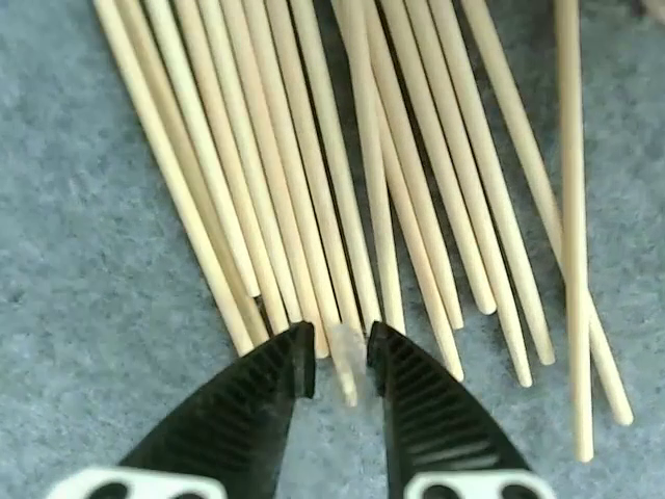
depth reading for the spot at (155, 27) = 0.130 m.
depth reading for the spot at (211, 167) = 0.137 m.
depth reading for the spot at (118, 365) = 0.157 m.
depth reading for the spot at (265, 297) = 0.151 m.
depth reading for the spot at (436, 349) = 0.157 m.
depth reading for the spot at (25, 25) = 0.133 m.
